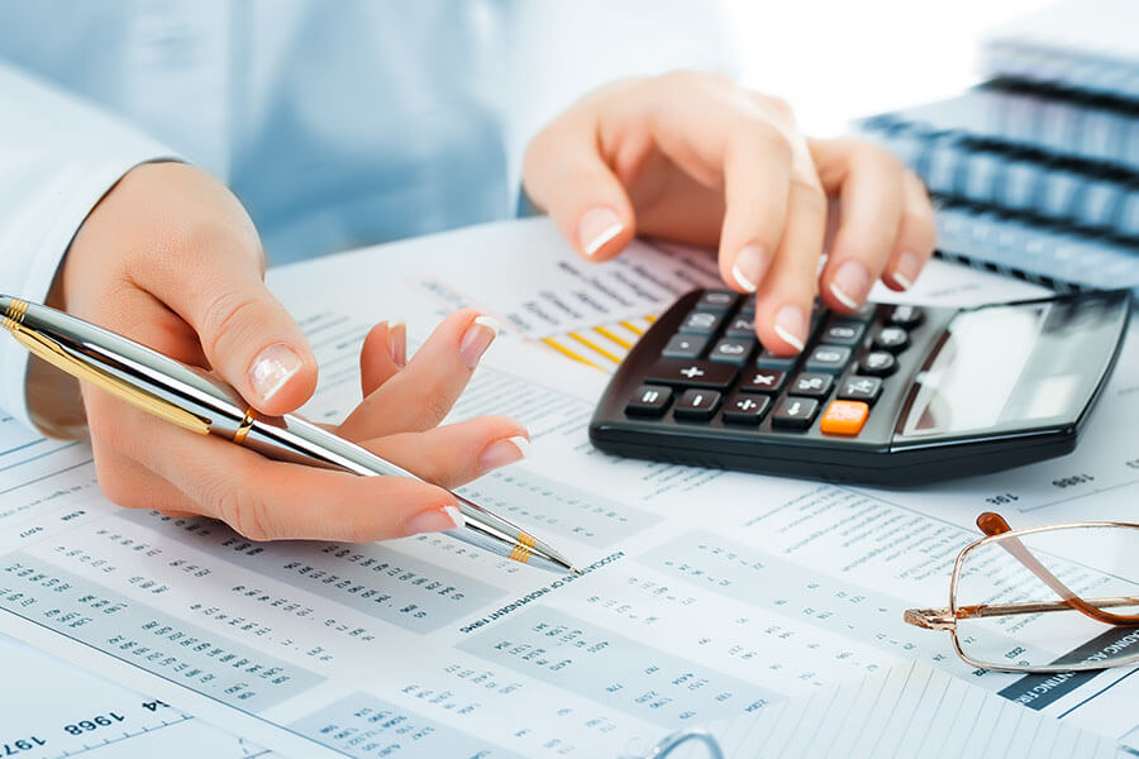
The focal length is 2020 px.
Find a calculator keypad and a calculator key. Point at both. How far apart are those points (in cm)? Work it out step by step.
Calculator keypad: at (770, 378), depth ~ 57.4 cm
Calculator key: at (692, 373), depth ~ 58.0 cm
Gap in the image plane ~ 2.2 cm
Depth gap = 58.0 - 57.4 = 0.6 cm
Straight-line distance = sqrt(gap in the image plane**2 + depth gap**2) = sqrt(2.2**2 + 0.6**2) = 2.3 cm
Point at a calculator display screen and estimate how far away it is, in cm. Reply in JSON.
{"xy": [1009, 368], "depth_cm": 56.7}
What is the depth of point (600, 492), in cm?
54.5
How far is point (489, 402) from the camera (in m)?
0.595
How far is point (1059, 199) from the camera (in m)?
0.693
